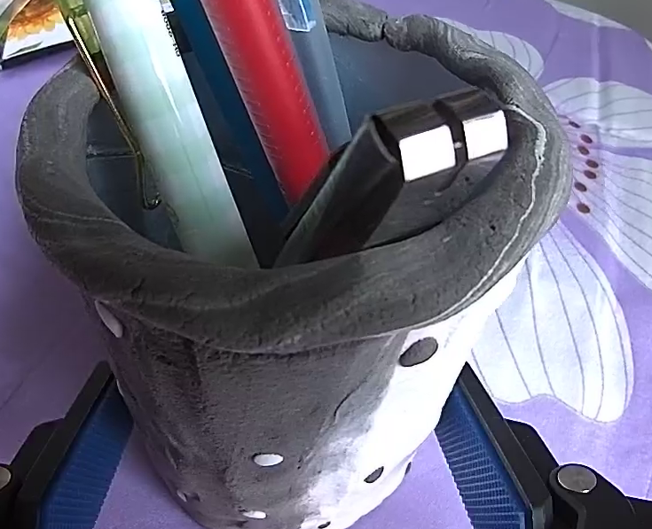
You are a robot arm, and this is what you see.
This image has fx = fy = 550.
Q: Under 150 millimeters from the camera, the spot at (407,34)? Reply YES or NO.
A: YES
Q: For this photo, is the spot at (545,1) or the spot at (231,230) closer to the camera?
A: the spot at (231,230)
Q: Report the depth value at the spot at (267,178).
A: 83 millimeters
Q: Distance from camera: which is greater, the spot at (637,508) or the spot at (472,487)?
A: the spot at (472,487)
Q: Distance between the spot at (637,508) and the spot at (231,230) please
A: 79 millimeters
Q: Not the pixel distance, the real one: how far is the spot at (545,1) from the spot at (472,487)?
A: 376 millimeters
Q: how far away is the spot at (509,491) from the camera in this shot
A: 76 millimeters
